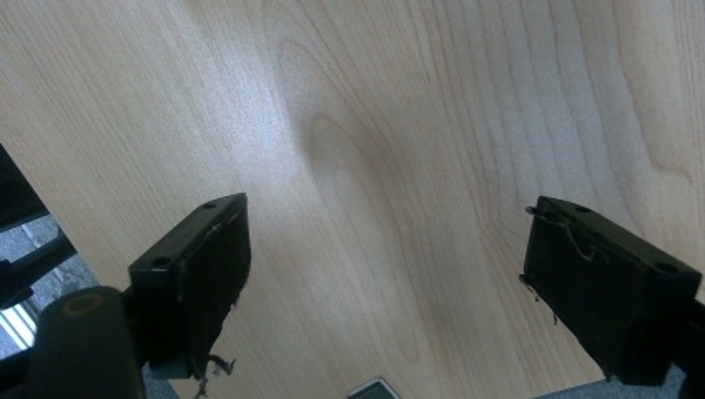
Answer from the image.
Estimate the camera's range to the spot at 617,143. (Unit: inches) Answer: Its depth is about 5.6 in.
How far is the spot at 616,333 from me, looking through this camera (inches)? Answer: It's 2.7 in away.
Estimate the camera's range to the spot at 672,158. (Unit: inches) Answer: About 5.7 in from the camera.
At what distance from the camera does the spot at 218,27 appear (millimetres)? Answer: The spot at 218,27 sits about 132 mm away.
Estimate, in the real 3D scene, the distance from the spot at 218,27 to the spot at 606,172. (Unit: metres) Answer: approx 0.163 m
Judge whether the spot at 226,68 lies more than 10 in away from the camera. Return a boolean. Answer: false
